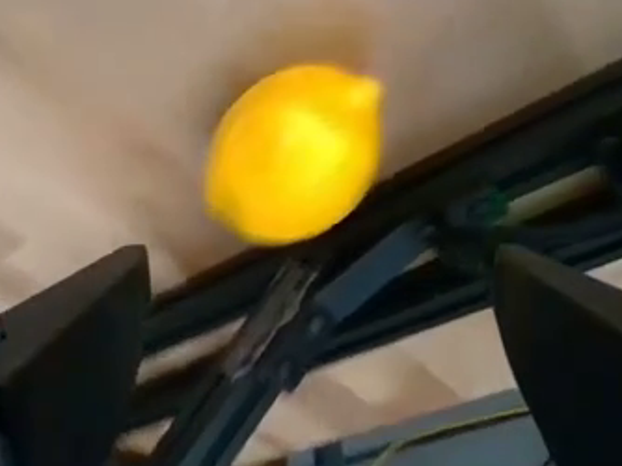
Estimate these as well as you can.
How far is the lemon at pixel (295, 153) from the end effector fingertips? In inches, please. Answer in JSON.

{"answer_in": 2.6}

